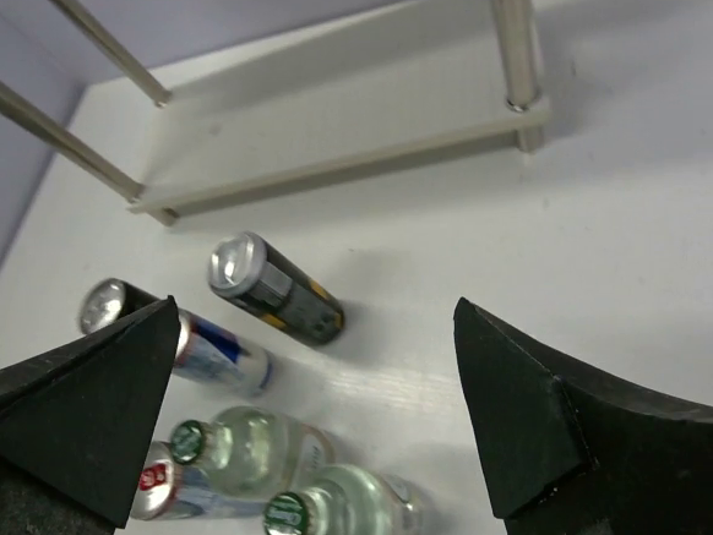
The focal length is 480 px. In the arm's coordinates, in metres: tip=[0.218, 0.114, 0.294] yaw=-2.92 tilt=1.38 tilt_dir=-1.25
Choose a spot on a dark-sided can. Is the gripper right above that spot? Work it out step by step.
Dark-sided can: at (213, 356)
Spot straight below the gripper: (488, 429)
Error right in the picture ≈ -0.198 m
Error up in the picture ≈ 0.057 m
Picture right, in the arm's axes = (cos(yaw), sin(yaw)) = (cos(-2.92), sin(-2.92)) = (-0.976, -0.220)
Picture up, in the arm's axes = (-sin(yaw), cos(yaw)) = (0.220, -0.976)
Move = error right * picture right + error up * picture up = -0.198 * (-0.976, -0.220) + 0.057 * (0.220, -0.976) = (0.206, -0.012) m
Target = tip + move = (0.218, 0.114) + (0.206, -0.012) = (0.424, 0.102) m
Length of the move = sqrt(0.206^2 + (-0.012)^2) = 0.206 m
Lined up (within 0.02 m)? 0.206 >= 0.02, so no
